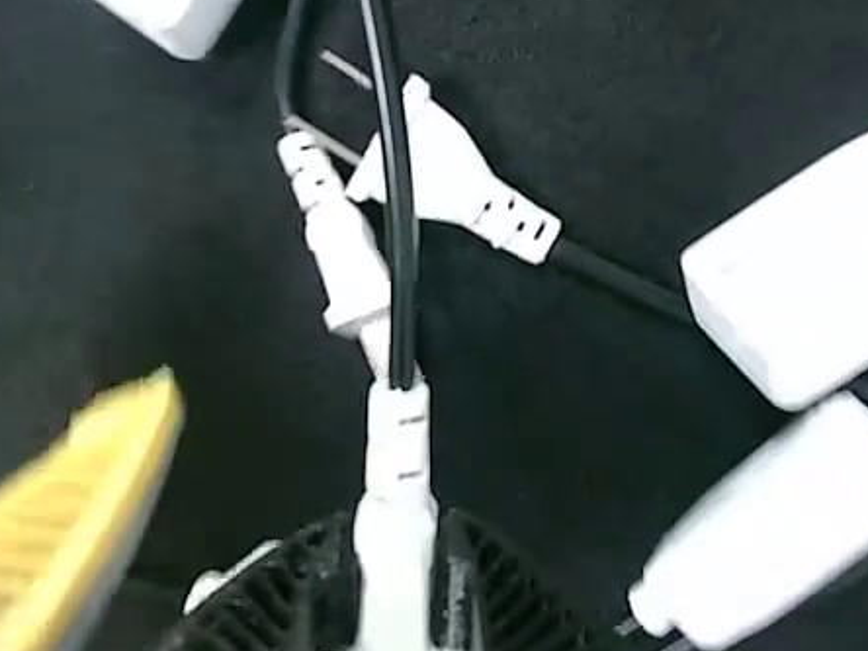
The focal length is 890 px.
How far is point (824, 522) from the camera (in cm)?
14.9
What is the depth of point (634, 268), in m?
0.171
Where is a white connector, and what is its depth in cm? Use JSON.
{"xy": [458, 188], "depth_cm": 16.2}
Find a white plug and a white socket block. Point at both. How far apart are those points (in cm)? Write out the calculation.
White plug: pixel (835, 485), depth ≈ 14.7 cm
White socket block: pixel (178, 8), depth ≈ 14.7 cm
Offset in the image plane ≈ 13.4 cm
Depth offset = 14.7 - 14.7 = 0.0 cm
Total distance = √(offset in the image plane² + depth offset²) = √(13.4² + 0.0²) = 13.4 cm
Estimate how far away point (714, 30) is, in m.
0.159
